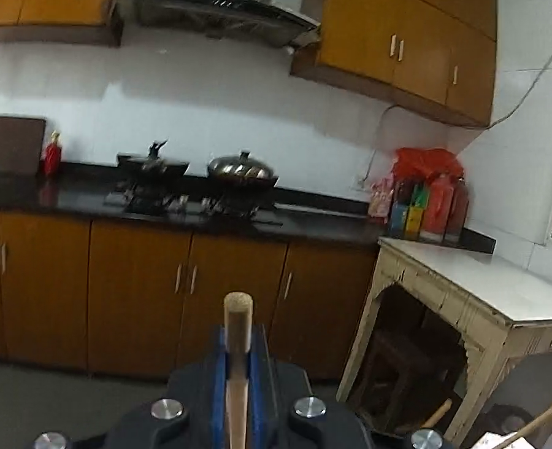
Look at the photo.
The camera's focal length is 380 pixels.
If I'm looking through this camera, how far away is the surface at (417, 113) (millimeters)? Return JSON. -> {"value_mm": 2089}
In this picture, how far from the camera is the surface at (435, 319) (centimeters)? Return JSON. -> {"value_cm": 167}
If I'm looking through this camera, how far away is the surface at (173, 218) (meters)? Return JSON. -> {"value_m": 1.34}
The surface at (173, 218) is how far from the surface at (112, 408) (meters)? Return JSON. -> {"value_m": 0.79}
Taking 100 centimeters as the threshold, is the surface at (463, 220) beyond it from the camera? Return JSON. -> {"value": true}
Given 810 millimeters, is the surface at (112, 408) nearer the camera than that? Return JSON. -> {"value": false}
